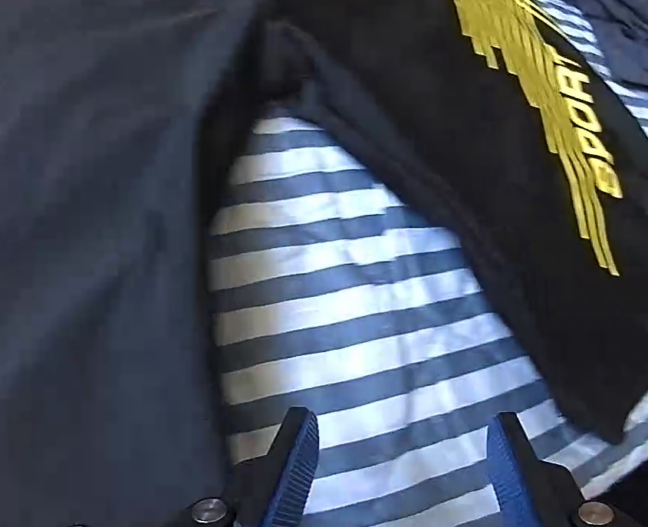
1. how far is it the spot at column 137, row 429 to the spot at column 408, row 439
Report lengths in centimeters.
10.8 cm.
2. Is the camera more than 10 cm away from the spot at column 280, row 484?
No.
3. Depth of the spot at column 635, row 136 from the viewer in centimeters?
30.5 cm.
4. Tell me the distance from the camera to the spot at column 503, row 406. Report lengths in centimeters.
19.3 cm.
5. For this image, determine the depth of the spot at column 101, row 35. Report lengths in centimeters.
23.3 cm.
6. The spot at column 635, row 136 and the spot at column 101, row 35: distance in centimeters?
38.4 cm.
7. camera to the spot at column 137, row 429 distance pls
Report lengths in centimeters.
16.2 cm.
